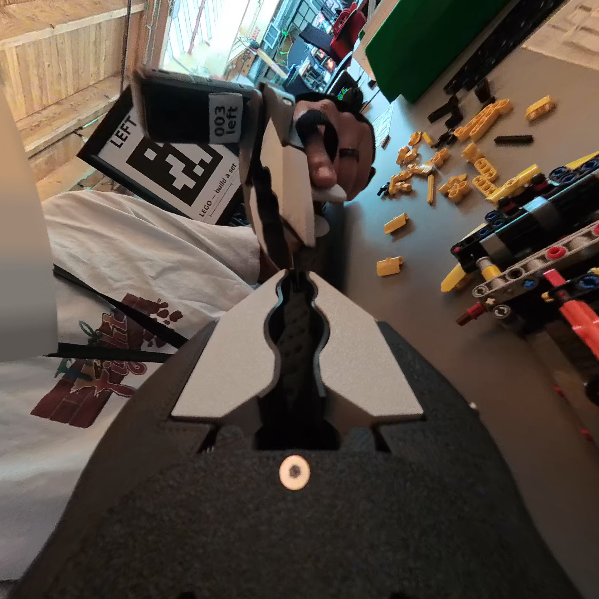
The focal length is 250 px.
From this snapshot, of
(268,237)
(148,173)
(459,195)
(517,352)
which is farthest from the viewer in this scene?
(148,173)

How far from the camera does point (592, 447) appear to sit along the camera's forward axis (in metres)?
0.095

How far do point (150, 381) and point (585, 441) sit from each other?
159 millimetres

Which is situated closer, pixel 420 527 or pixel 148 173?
pixel 420 527

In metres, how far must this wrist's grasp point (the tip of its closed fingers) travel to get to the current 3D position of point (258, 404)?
0.095

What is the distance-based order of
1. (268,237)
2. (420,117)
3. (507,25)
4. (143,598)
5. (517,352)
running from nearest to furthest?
(143,598), (517,352), (268,237), (507,25), (420,117)

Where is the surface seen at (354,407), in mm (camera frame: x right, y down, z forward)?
(14, 28, 66)

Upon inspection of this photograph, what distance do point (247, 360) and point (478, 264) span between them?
13.8 centimetres

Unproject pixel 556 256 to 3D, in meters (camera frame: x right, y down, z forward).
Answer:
(0.112, -0.019, 0.110)

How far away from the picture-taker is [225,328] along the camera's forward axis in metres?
0.092

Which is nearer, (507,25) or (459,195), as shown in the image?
(459,195)

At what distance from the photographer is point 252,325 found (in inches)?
3.69

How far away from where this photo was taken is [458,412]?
64mm

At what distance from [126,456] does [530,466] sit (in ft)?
0.488

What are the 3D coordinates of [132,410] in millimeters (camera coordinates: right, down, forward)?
(-43, 29, 65)

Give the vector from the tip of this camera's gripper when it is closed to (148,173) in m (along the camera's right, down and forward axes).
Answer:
(-0.338, -0.268, 0.412)

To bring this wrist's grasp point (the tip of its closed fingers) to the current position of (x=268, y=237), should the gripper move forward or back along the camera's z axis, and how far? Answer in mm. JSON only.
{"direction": "forward", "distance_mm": 25}

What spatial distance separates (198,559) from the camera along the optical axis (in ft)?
0.130

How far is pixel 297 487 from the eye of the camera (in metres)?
0.050

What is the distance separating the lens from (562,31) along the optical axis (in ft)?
0.671

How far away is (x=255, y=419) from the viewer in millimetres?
70

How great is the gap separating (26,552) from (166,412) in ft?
0.870

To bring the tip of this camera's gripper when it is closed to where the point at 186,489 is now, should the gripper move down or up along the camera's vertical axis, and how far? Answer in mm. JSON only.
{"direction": "down", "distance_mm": 51}

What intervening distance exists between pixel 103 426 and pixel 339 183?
0.313m

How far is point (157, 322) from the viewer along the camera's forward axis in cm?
28.9

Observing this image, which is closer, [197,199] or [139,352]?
[139,352]

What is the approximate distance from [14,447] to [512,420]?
34.7 centimetres
